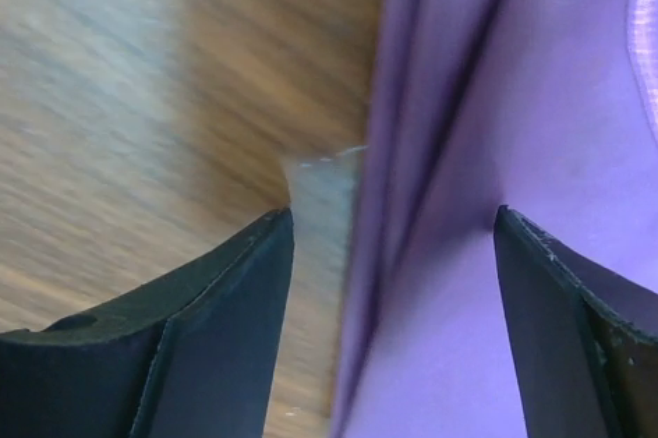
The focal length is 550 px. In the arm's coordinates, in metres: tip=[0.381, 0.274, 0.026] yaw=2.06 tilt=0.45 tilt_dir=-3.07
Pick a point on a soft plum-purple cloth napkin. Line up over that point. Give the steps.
Soft plum-purple cloth napkin: at (604, 55)
Going straight down, the gripper lands at: (386, 203)
Error right in the picture ≈ 0.059 m
Error up in the picture ≈ 0.041 m
Picture right, in the arm's axes = (cos(yaw), sin(yaw)) = (cos(2.06), sin(2.06)) = (-0.470, 0.883)
Picture up, in the arm's axes = (-sin(yaw), cos(yaw)) = (-0.883, -0.470)
Move = error right · picture right + error up · picture up = 0.059 · (-0.470, 0.883) + 0.041 · (-0.883, -0.470) = (-0.064, 0.033) m
Target = tip + move = (0.381, 0.274) + (-0.064, 0.033) = (0.317, 0.307) m
Length of the move = √((-0.064)² + 0.033²) = 0.072 m
Lined up before moving (within 0.02 m)? 0.072 ≥ 0.02, so no
